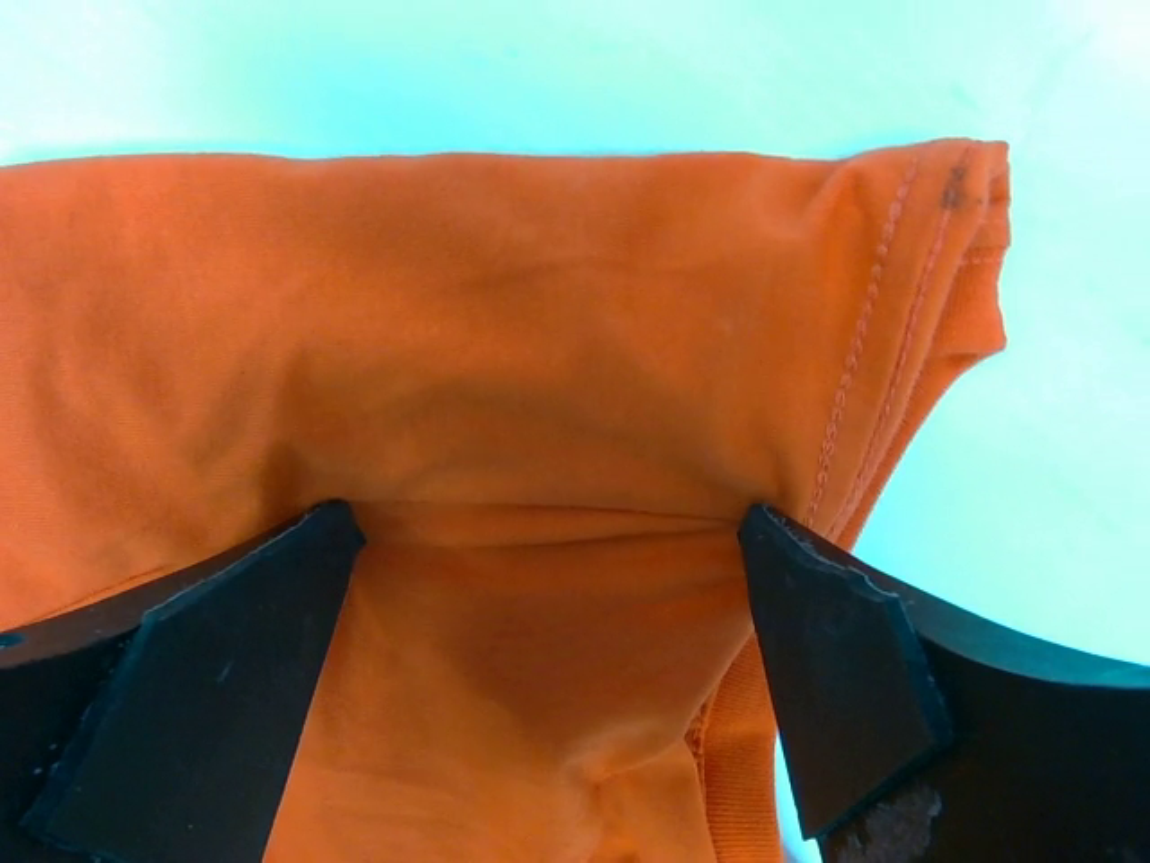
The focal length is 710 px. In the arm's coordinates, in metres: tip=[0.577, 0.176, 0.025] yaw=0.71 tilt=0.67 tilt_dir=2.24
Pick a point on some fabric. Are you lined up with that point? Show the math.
Fabric: pixel (548, 367)
Going straight down, the gripper lands at: (545, 520)
Error right in the picture ≈ 0.000 m
Error up in the picture ≈ 0.033 m
Picture right, in the arm's axes = (cos(yaw), sin(yaw)) = (cos(0.71), sin(0.71)) = (0.758, 0.652)
Picture up, in the arm's axes = (-sin(yaw), cos(yaw)) = (-0.652, 0.758)
Move = error right × picture right + error up × picture up = 0.000 × (0.758, 0.652) + 0.033 × (-0.652, 0.758) = (-0.022, 0.025) m
New position = tip + move = (0.577, 0.176) + (-0.022, 0.025) = (0.555, 0.201) m
Distance to move = √((-0.022)² + 0.025²) = 0.033 m
Lined up (within 0.02 m)? 0.033 ≥ 0.02, so no
